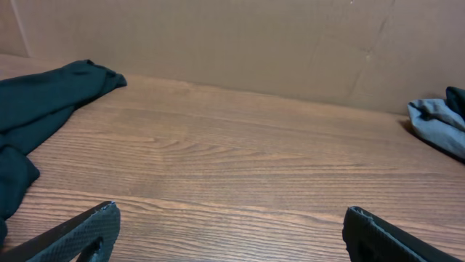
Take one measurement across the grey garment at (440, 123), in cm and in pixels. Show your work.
True size ≈ 8.8 cm
Endpoints: (431, 142), (449, 108)
Apparent size = √((449 − 431)² + (142 − 108)²) = 38 px
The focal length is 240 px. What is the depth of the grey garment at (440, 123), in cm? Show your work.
Depth = focal length × true size ÷ apparent size = 240 × 8.8 ÷ 38 = 55.6 cm
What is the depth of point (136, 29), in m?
0.531
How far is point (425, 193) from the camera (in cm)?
39.2
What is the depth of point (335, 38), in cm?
56.2
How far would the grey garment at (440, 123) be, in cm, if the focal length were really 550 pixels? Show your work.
Depth = focal length × true size ÷ apparent size = 550 × 8.8 ÷ 38 = 127.4 cm
